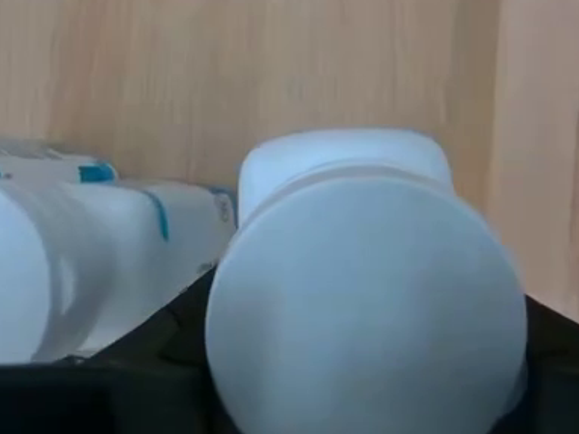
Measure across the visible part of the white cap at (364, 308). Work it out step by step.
Actual size: about 4.0 cm
Opposite edges: (209, 307), (523, 310)
Apparent size = sqrt((523 - 209)^2 + (310 - 307)^2) = 314 px
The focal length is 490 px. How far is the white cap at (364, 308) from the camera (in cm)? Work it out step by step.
Depth = focal length * actual size / apparent size = 490 * 4.0 / 314 = 6.2 cm
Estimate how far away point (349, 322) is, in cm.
6.1
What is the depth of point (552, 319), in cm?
7.0
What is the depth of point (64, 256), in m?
0.099
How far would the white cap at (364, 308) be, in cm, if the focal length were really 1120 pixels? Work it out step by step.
Depth = focal length * actual size / apparent size = 1120 * 4.0 / 314 = 14.3 cm
